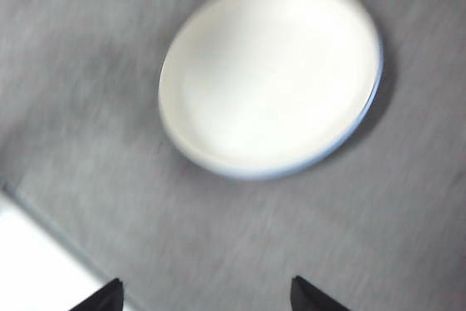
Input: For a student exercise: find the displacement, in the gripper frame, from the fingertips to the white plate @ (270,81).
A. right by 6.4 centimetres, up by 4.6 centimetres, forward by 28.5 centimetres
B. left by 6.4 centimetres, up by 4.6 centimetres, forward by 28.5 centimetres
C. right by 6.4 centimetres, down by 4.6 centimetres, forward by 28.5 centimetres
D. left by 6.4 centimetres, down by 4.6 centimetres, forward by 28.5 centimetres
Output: A.
